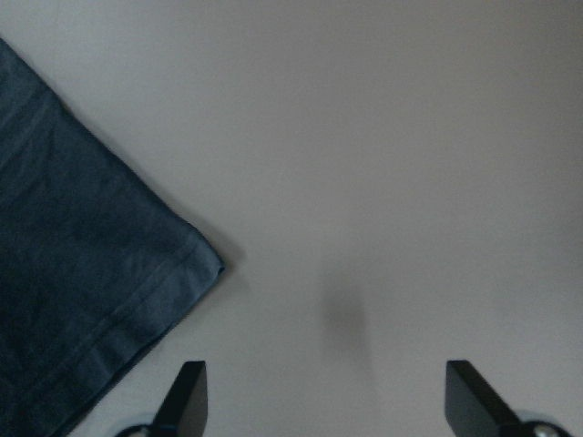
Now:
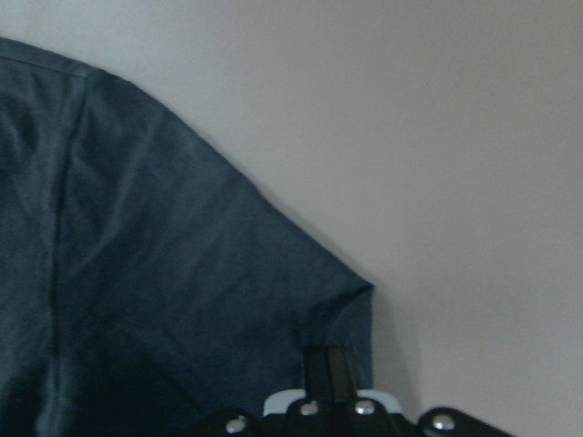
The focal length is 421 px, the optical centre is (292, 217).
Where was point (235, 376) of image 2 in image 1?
[32, 263]
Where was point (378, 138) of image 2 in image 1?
[170, 76]
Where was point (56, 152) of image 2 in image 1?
out of view
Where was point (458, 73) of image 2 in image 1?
[239, 23]
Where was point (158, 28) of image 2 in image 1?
out of view
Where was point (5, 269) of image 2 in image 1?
out of view
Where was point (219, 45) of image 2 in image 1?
out of view
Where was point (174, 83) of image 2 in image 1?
[17, 30]
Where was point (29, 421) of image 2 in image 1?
out of view
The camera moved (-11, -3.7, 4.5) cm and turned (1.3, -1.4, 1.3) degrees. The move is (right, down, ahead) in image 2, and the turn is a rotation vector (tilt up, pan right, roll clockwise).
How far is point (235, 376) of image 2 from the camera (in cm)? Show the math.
Same point in image 1: (32, 263)
Lens distortion: small
With the camera's turn undone = (32, 263) rotated by (-1.3, 1.4, -1.3) degrees = (46, 278)
Disparity in x = 46 - 235 = -189 px
Pixels from centre = 46 - 292 = -246 px
Depth = (focal length · move right - pixels from centre · move ahead) / disparity = (421 · (-11) - (-246) · 4.5) / (-189) = (-4631 - (-1107)) / (-189) = -3524 / (-189) = 18.6 cm
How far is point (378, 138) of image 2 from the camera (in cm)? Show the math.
Same point in image 1: (170, 76)
Lens distortion: small
With the camera's turn undone = (170, 76) rotated by (-1.3, 1.4, -1.3) degrees = (179, 90)
Disparity in x = 179 - 378 = -199 px
Pixels from centre = 179 - 292 = -113 px
Depth = (focal length · move right - pixels from centre · move ahead) / disparity = (421 · (-11) - (-113) · 4.5) / (-199) = (-4631 - (-508.5)) / (-199) = -4122.5 / (-199) = 20.7 cm
